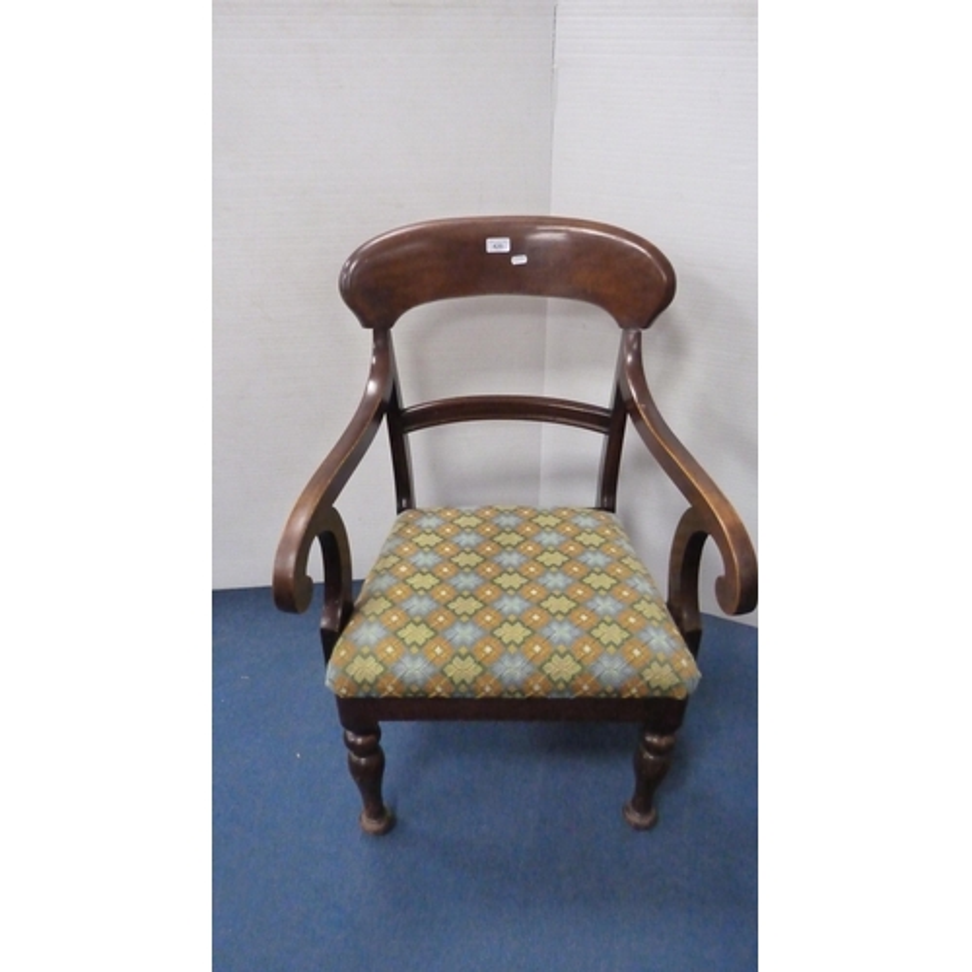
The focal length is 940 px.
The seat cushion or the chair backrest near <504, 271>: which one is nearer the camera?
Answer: the seat cushion
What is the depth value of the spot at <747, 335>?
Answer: around 1.68 m
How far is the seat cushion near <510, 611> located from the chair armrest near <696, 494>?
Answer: around 0.30 m
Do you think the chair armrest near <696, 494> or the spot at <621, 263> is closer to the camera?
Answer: the chair armrest near <696, 494>
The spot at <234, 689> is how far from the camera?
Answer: around 1.77 m
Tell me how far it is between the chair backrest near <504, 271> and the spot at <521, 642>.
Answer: around 0.61 m
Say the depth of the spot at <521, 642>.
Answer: around 1.26 m
